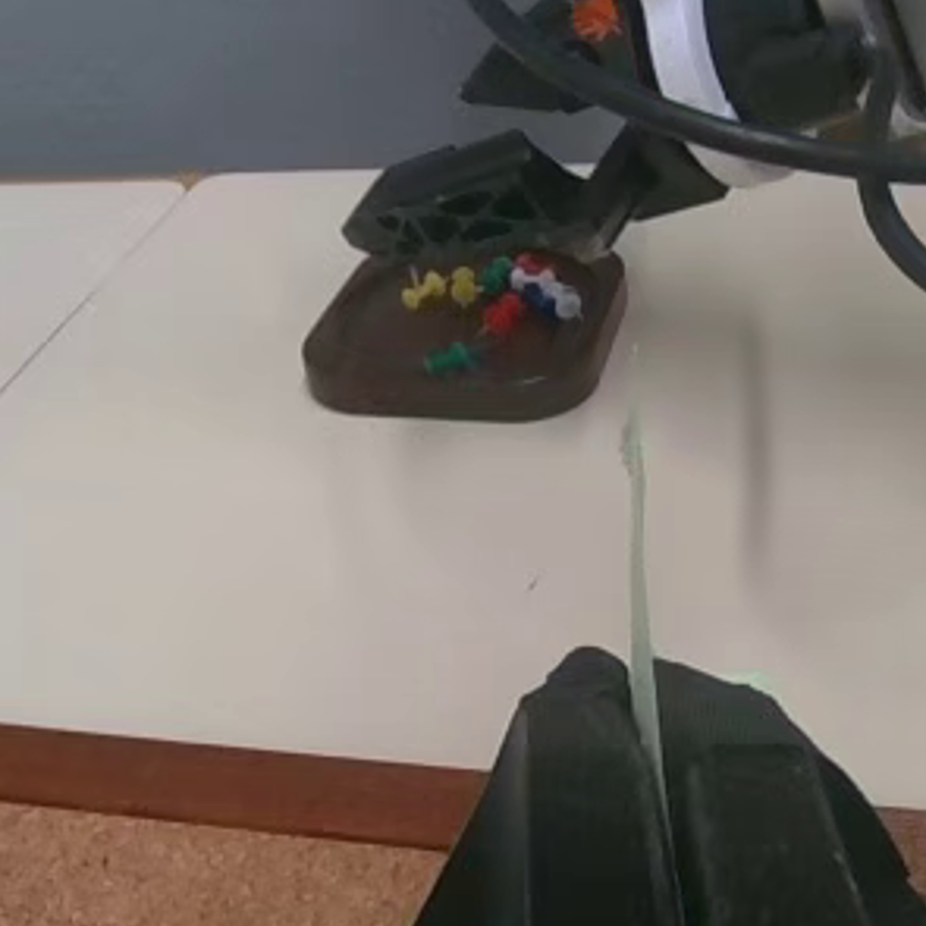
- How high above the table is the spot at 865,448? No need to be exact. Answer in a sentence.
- Its height is 0 mm.
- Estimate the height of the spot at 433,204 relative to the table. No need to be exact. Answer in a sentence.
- It's 51 mm up.
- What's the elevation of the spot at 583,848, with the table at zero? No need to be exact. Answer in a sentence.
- Its height is 134 mm.
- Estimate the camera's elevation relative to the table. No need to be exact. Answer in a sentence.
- It's 187 mm up.
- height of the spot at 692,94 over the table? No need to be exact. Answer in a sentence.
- Its height is 97 mm.
